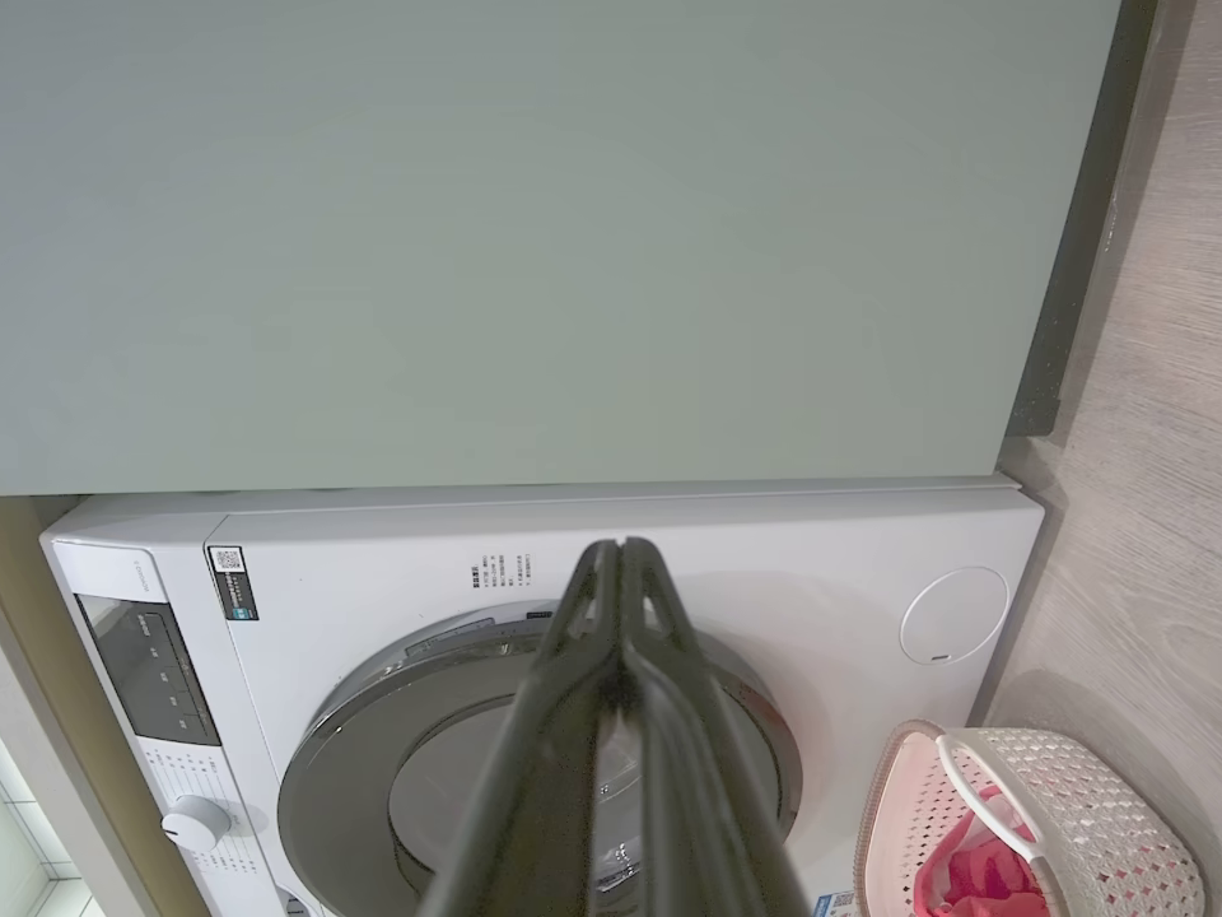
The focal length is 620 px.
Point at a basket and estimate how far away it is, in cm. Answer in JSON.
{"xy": [1111, 864], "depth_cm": 43.4}
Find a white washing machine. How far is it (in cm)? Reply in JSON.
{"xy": [315, 622], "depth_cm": 51.0}
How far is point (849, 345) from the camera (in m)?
0.486
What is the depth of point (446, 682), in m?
0.522
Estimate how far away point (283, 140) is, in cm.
37.9
